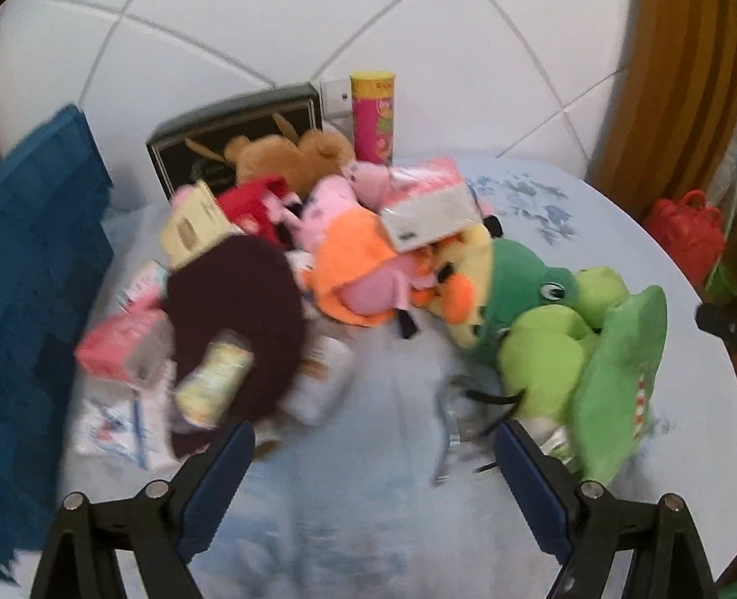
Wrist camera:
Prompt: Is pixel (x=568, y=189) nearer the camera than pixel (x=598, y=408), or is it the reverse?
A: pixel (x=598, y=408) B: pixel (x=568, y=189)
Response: A: pixel (x=598, y=408)

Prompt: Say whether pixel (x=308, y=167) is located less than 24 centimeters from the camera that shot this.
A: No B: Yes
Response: A: No

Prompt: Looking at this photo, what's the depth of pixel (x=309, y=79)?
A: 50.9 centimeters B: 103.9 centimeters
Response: A: 50.9 centimeters

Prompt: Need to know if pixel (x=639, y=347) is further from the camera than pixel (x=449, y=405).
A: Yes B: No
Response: B: No

